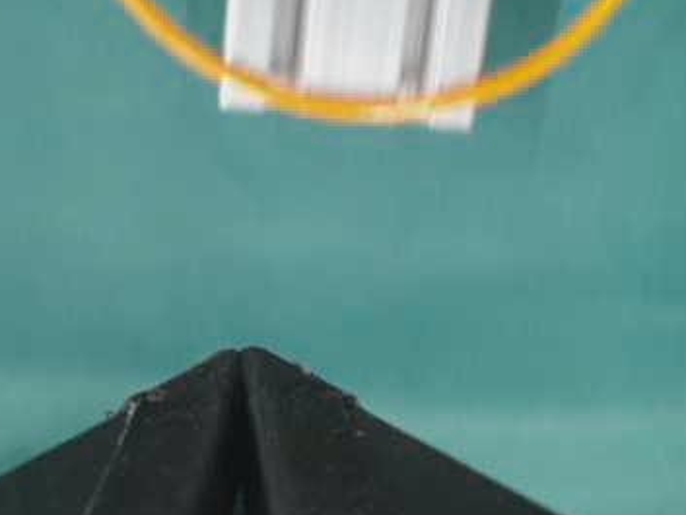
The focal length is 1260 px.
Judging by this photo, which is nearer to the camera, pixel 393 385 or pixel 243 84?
pixel 243 84

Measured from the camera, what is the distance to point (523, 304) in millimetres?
352

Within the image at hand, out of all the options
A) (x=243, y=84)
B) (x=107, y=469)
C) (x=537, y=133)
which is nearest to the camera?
(x=107, y=469)

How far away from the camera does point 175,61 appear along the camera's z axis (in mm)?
323

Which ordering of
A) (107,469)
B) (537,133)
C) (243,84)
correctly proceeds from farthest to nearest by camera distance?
(537,133) > (243,84) > (107,469)

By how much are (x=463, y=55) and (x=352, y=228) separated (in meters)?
0.061

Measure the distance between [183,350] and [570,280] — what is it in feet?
0.353

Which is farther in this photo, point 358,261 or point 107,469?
point 358,261

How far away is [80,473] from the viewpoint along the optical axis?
9.4cm

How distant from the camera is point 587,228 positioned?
34.8 centimetres

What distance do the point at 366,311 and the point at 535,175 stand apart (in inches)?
2.28

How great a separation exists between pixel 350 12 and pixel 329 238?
6.8cm

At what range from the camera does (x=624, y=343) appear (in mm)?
358

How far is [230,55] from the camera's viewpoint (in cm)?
29.7

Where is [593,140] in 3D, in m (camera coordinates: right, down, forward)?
(0.066, -0.030, 0.341)

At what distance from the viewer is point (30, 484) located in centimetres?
9.0

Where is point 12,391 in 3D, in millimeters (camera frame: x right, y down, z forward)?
(-92, 37, 344)

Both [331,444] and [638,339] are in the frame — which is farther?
[638,339]

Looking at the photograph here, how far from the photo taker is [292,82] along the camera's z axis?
0.301 meters

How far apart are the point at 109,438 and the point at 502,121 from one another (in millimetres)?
246

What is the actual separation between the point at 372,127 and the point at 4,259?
4.09 inches

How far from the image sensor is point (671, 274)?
35.4 centimetres

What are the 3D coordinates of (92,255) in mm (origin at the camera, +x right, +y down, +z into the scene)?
(-67, -1, 335)
